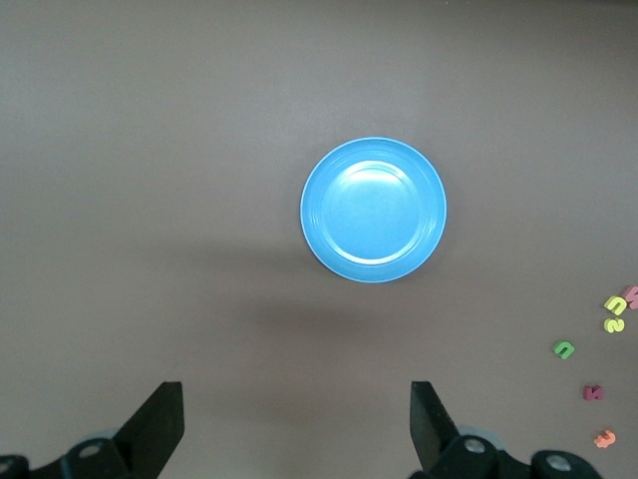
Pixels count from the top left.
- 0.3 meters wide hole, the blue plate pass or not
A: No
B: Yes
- B
